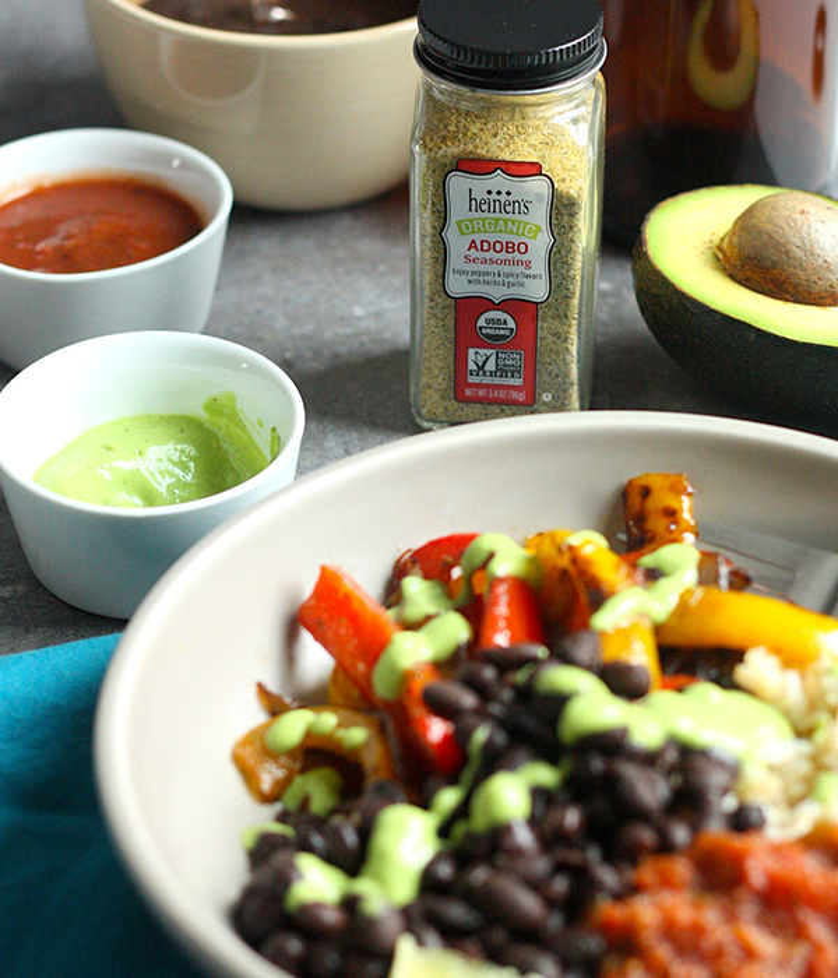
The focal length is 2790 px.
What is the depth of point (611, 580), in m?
0.61
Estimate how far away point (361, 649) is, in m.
0.62
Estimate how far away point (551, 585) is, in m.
0.62
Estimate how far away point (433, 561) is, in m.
0.64
